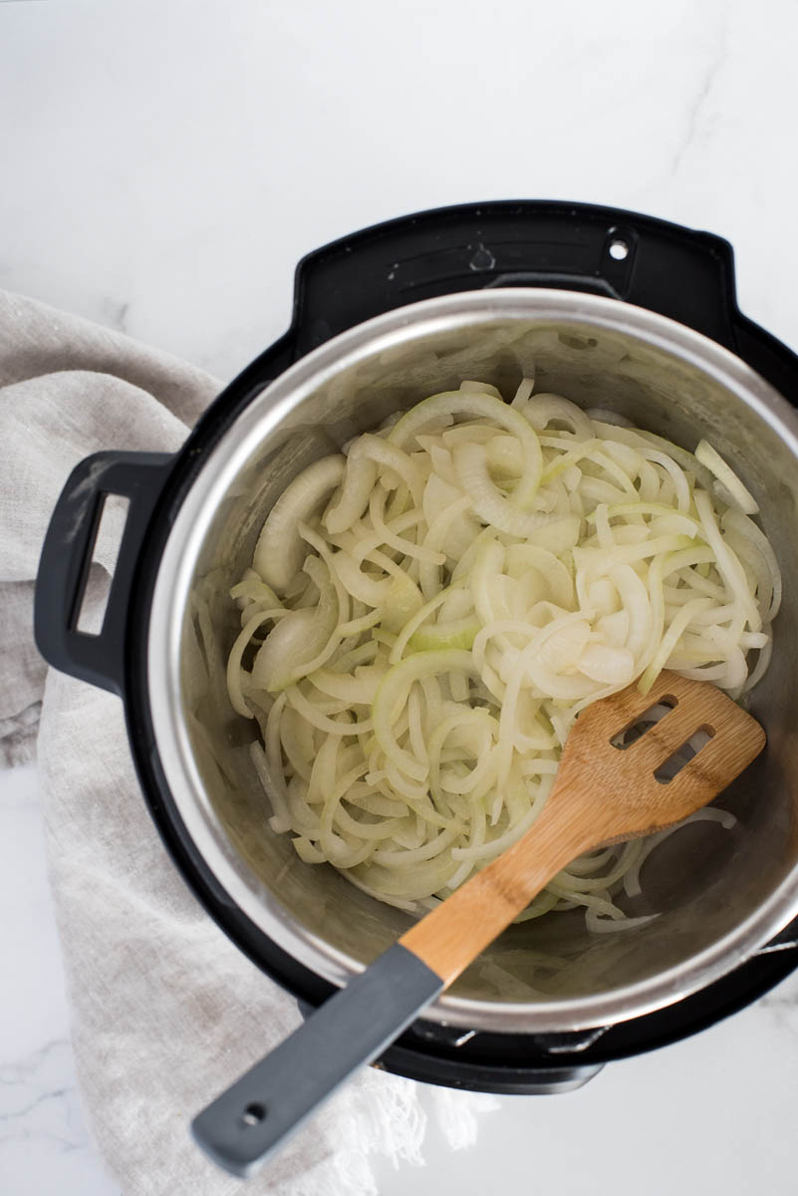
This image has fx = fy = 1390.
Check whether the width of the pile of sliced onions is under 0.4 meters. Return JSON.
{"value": true}
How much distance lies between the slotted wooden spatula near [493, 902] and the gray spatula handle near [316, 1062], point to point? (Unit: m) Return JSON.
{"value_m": 0.096}
